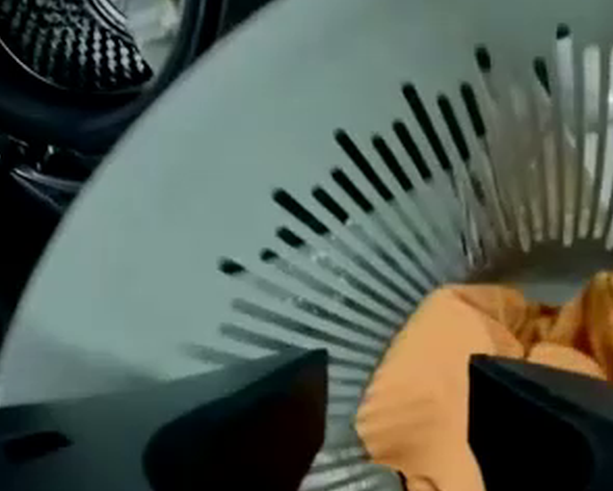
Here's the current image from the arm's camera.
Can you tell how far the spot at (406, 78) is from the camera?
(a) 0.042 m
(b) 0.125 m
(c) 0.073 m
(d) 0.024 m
b
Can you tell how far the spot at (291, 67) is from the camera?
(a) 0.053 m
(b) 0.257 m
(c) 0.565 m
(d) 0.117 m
d
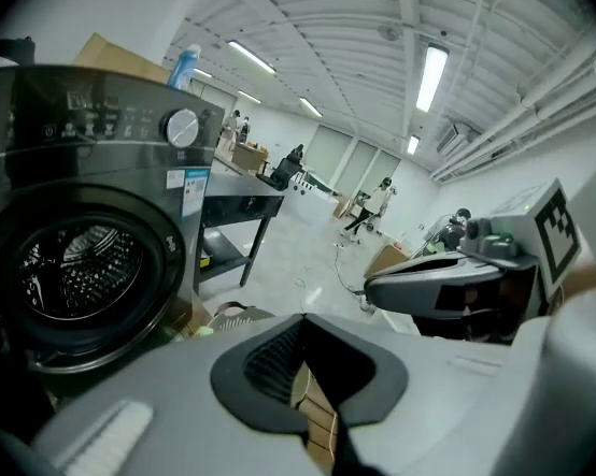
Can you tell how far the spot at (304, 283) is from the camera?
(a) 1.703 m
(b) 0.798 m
a
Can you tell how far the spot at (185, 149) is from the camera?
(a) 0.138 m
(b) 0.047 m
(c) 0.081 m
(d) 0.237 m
d
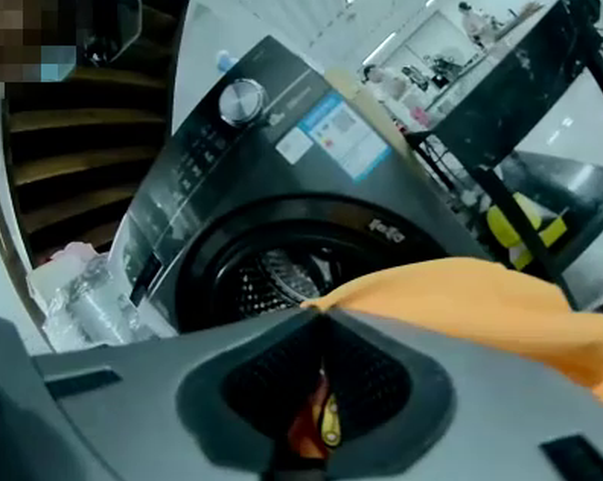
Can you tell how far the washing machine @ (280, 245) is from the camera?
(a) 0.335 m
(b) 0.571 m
a
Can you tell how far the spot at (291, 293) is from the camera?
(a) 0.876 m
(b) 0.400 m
a
